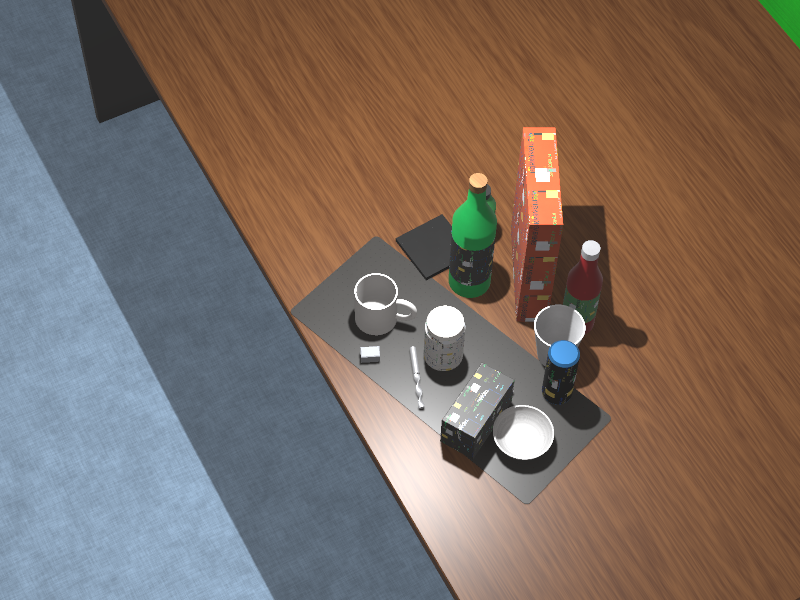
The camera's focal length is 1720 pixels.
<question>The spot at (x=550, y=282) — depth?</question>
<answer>2.93 metres.</answer>
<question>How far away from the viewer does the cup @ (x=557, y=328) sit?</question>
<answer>2.99 metres.</answer>
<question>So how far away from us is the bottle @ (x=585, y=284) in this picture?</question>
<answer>2.90 metres.</answer>
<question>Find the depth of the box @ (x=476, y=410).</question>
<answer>2.85 metres.</answer>
